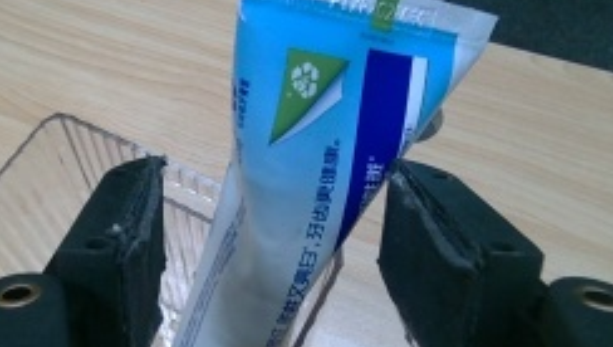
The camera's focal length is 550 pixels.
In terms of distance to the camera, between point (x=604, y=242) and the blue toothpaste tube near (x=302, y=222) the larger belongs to point (x=604, y=242).
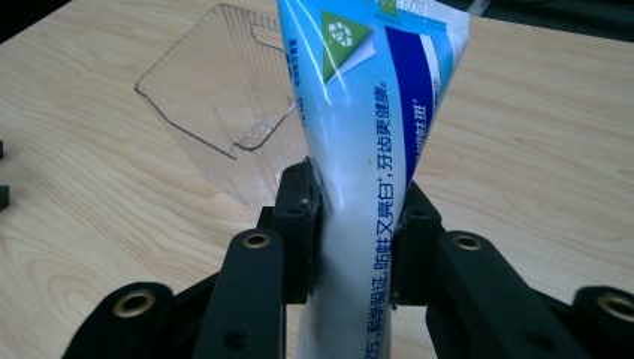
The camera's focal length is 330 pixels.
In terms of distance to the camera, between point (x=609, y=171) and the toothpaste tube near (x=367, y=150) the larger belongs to point (x=609, y=171).
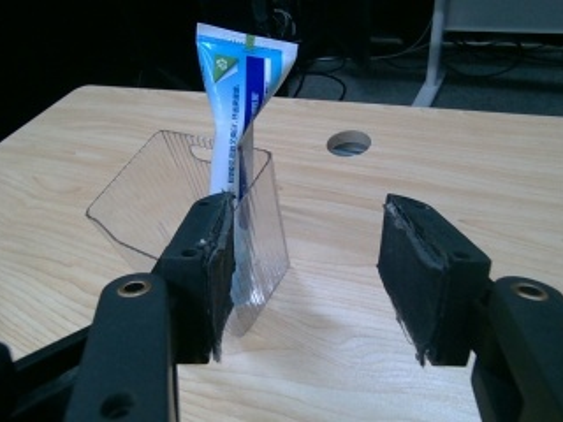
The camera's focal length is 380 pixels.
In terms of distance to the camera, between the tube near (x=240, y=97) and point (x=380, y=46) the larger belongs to point (x=380, y=46).
